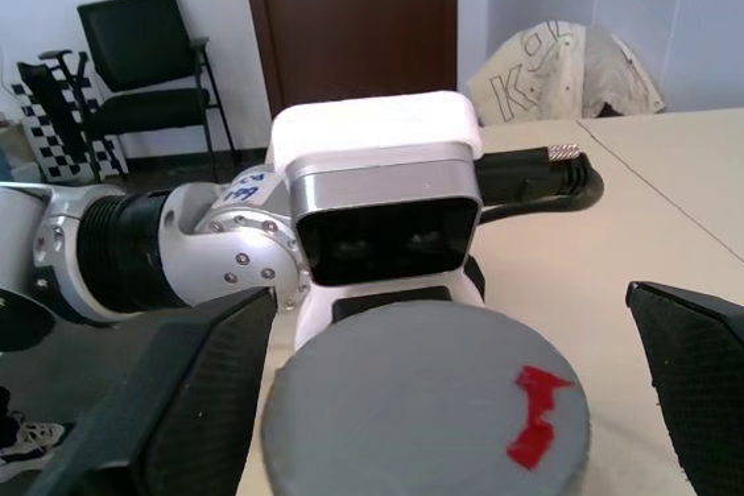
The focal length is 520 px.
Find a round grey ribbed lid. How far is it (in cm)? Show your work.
Pixel: (393, 416)
Opposite edges: (263, 443), (587, 443)
Apparent size = 587 - 263 = 324 px
Actual size ~ 4.5 cm
Distance from the camera = focal length * actual size / apparent size = 520 * 4.5 / 324 = 7.2 cm
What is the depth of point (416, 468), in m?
0.066
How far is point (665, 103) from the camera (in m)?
1.142
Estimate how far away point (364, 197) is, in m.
0.109
